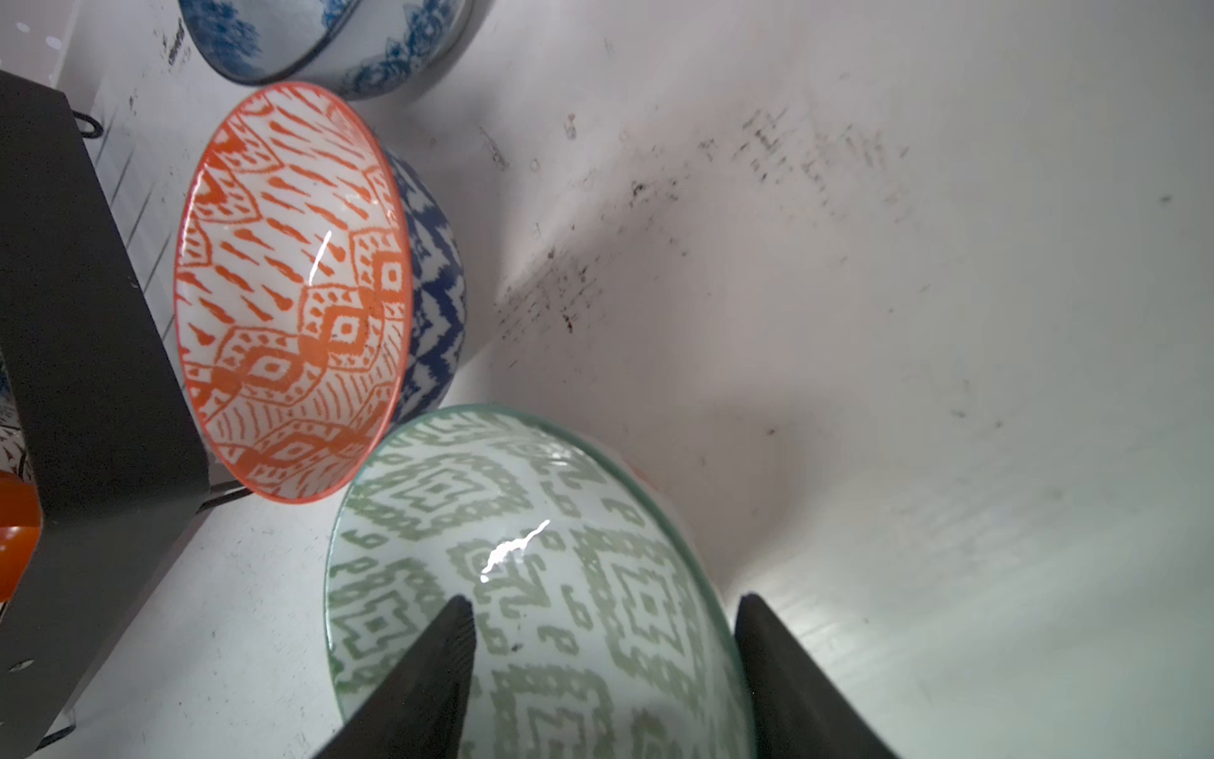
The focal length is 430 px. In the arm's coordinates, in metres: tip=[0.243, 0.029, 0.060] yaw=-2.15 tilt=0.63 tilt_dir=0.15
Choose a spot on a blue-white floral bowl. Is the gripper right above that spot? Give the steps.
Blue-white floral bowl: pixel (351, 45)
Spot straight below the gripper: (666, 537)
Error right in the picture ≈ -0.086 m
Error up in the picture ≈ 0.144 m
Picture right, in the arm's axes = (cos(yaw), sin(yaw)) = (cos(-2.15), sin(-2.15)) = (-0.547, -0.837)
Picture up, in the arm's axes = (-sin(yaw), cos(yaw)) = (0.837, -0.547)
Move = error right × picture right + error up × picture up = -0.086 × (-0.547, -0.837) + 0.144 × (0.837, -0.547) = (0.168, -0.007) m
Goal = tip + move = (0.243, 0.029) + (0.168, -0.007) = (0.411, 0.022) m
Length of the move = √(0.168² + (-0.007)²) = 0.168 m
Lined up (within 0.02 m)? 0.168 ≥ 0.02, so no
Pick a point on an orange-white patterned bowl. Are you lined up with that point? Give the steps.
Orange-white patterned bowl: pixel (293, 243)
Spot straight below the gripper: (666, 537)
Error right in the picture ≈ -0.140 m
Error up in the picture ≈ 0.097 m
Picture right, in the arm's axes = (cos(yaw), sin(yaw)) = (cos(-2.15), sin(-2.15)) = (-0.547, -0.837)
Picture up, in the arm's axes = (-sin(yaw), cos(yaw)) = (0.837, -0.547)
Move = error right × picture right + error up × picture up = -0.140 × (-0.547, -0.837) + 0.097 × (0.837, -0.547) = (0.158, 0.064) m
Goal = tip + move = (0.243, 0.029) + (0.158, 0.064) = (0.401, 0.093) m
Length of the move = √(0.158² + 0.064²) = 0.170 m
Lined up (within 0.02 m)? 0.170 ≥ 0.02, so no
